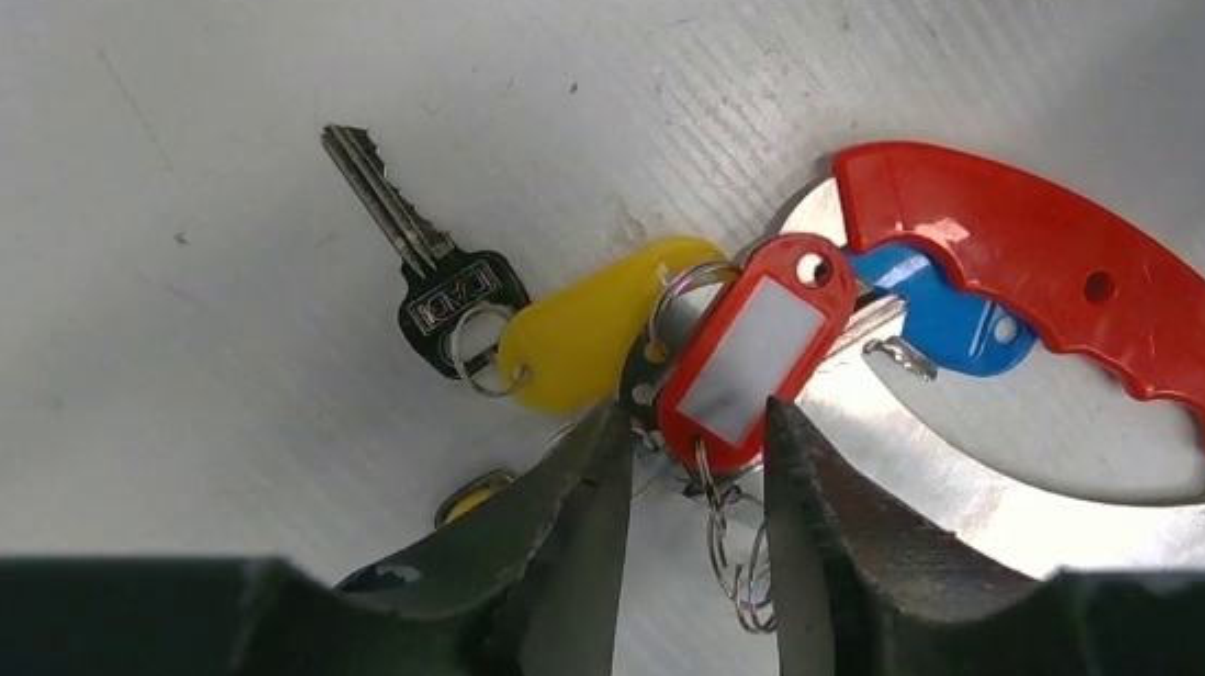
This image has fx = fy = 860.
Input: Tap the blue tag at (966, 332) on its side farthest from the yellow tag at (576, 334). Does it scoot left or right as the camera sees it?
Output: left
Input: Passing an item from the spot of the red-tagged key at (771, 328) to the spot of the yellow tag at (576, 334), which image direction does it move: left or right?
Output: left
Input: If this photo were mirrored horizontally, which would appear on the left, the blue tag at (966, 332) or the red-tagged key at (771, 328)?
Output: the blue tag
